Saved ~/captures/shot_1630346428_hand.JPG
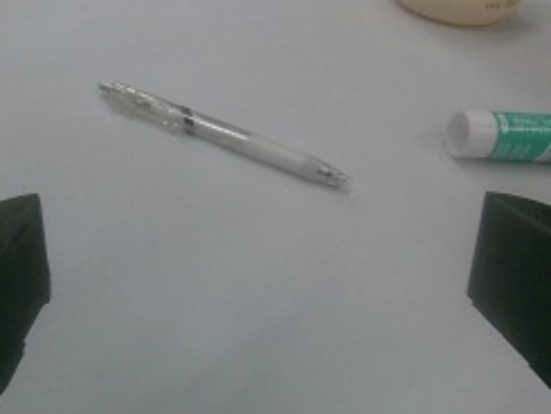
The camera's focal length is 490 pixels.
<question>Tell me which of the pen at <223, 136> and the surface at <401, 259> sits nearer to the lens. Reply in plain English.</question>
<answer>Weighing the pen at <223, 136> against the surface at <401, 259> for camera distance, the nearer is the surface at <401, 259>.</answer>
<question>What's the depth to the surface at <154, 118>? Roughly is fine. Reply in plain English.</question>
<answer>From the lens, the surface at <154, 118> is about 260 mm away.</answer>
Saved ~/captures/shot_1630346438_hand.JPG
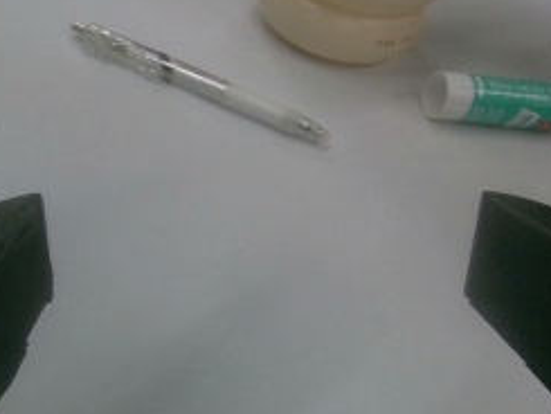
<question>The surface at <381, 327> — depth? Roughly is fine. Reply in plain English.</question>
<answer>The estimated depth of the surface at <381, 327> from the camera is 181 mm.</answer>
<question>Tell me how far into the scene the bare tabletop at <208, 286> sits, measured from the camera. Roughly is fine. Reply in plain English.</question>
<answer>Looking through the camera, the bare tabletop at <208, 286> is about 173 mm away.</answer>
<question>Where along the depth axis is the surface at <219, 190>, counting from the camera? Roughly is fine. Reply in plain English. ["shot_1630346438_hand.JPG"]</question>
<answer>The surface at <219, 190> is at a depth of 204 mm.</answer>
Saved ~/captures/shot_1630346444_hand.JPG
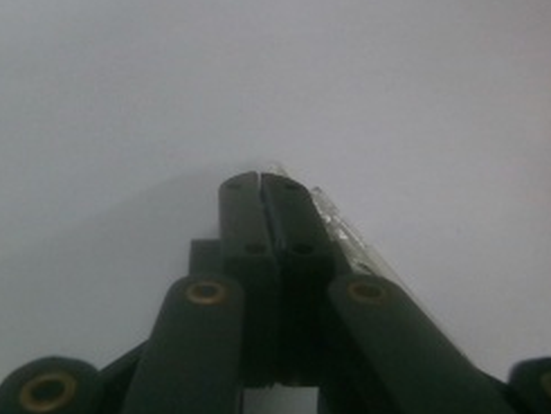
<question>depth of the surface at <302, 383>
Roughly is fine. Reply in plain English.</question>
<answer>The camera sees the surface at <302, 383> at a depth of 82 mm.</answer>
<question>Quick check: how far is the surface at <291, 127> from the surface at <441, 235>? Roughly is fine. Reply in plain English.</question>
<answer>As the crow flies, the surface at <291, 127> to the surface at <441, 235> is 45 mm.</answer>
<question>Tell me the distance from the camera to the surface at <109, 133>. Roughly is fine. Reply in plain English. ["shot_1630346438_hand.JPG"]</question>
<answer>Judging by eye, the surface at <109, 133> is 208 mm from the camera.</answer>
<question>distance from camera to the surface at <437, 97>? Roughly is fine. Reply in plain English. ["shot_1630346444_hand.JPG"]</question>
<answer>Measured from the camera, the surface at <437, 97> is 141 mm away.</answer>
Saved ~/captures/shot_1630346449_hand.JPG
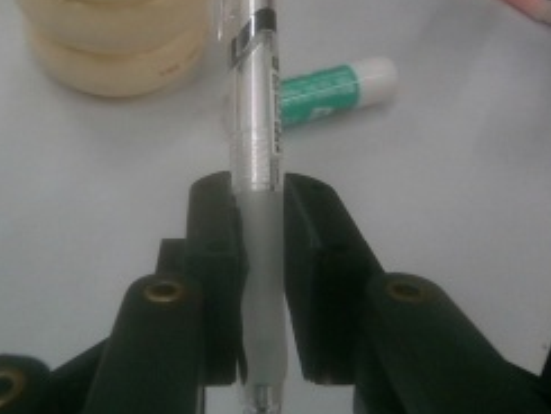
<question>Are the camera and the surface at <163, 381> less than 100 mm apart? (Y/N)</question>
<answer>Y</answer>
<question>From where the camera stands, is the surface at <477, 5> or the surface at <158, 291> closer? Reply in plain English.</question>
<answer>Depth-wise, of the surface at <477, 5> and the surface at <158, 291>, the nearer is the surface at <158, 291>.</answer>
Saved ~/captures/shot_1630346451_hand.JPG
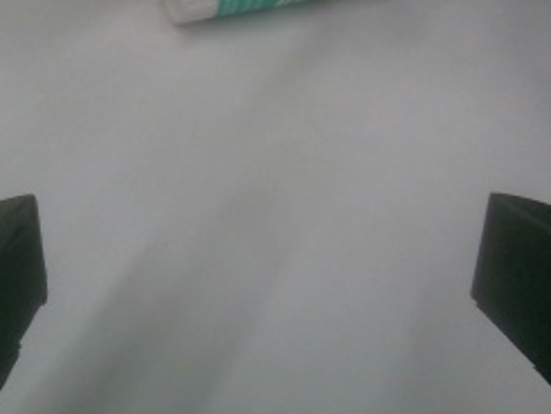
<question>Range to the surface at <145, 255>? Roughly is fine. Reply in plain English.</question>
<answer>Along the camera's viewing axis, the surface at <145, 255> is 144 mm out.</answer>
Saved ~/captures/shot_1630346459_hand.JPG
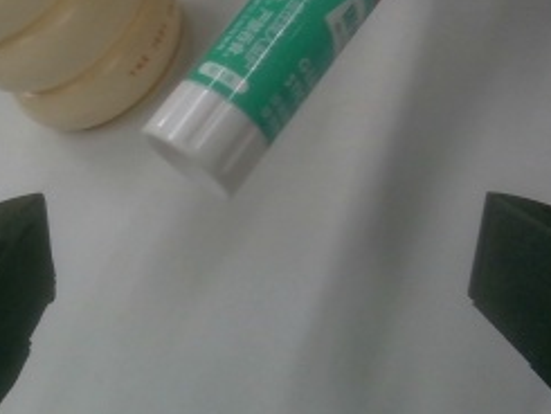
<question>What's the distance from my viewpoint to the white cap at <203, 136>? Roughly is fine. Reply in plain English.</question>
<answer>The estimated depth of the white cap at <203, 136> from the camera is 99 mm.</answer>
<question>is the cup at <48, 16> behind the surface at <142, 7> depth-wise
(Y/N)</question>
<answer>N</answer>
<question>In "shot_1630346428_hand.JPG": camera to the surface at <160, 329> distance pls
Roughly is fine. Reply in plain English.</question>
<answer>Looking through the camera, the surface at <160, 329> is about 174 mm away.</answer>
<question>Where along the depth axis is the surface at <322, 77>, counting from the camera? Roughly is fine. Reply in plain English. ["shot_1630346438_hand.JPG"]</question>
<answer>The surface at <322, 77> appears at a camera distance of 277 mm.</answer>
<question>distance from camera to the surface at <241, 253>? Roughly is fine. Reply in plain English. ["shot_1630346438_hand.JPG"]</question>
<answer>From where the picture was taken, the surface at <241, 253> is about 186 mm away.</answer>
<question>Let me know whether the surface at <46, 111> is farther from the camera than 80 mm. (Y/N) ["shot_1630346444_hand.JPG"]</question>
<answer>Y</answer>
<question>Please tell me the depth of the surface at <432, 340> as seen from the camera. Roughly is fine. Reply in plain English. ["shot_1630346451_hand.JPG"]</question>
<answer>The image puts the surface at <432, 340> at a depth of 158 mm.</answer>
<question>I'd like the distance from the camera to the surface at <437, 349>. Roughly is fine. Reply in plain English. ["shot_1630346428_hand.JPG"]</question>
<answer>From where the picture was taken, the surface at <437, 349> is about 189 mm away.</answer>
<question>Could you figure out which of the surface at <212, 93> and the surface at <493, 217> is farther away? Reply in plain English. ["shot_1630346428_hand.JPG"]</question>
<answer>Comparing the surface at <212, 93> with the surface at <493, 217>, the object at greater depth is the surface at <212, 93>.</answer>
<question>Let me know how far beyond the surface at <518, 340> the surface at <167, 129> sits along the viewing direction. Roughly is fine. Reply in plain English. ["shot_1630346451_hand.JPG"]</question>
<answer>The front-to-back separation from the surface at <518, 340> back to the surface at <167, 129> is 73 mm.</answer>
